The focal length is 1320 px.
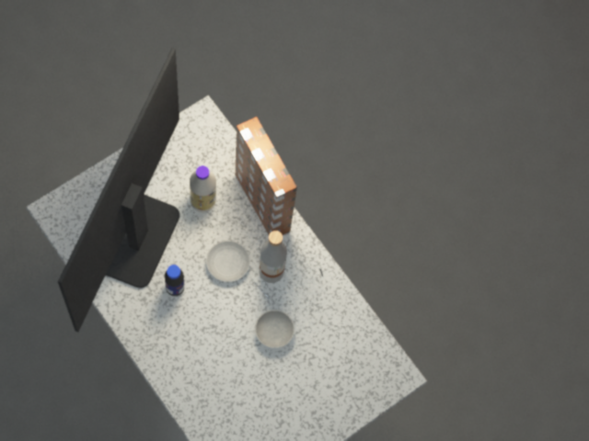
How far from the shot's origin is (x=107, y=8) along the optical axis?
4139 millimetres

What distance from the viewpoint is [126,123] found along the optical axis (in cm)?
400.2

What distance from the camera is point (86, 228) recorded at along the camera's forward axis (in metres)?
2.643

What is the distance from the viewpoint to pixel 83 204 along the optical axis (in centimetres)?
314.6

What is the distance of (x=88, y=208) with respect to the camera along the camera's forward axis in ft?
10.312

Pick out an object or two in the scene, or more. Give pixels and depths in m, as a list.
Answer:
- bowl (274, 328): 3.058 m

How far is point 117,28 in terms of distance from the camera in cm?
411.6

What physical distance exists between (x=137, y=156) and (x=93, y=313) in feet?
3.474

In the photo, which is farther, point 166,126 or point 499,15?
point 499,15

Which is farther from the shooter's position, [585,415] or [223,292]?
[585,415]

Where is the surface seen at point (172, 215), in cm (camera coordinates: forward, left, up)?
(313.8, 29.0, 1.2)

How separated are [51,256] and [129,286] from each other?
824 millimetres

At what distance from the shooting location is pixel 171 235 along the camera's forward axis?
3.126 m

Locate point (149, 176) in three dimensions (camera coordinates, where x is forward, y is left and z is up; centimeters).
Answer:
(303.6, 33.3, 10.0)

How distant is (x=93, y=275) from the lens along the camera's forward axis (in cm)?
285.3

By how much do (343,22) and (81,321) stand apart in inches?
64.59

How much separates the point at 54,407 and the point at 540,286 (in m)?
1.446

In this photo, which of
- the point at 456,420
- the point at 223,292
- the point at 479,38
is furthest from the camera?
the point at 479,38
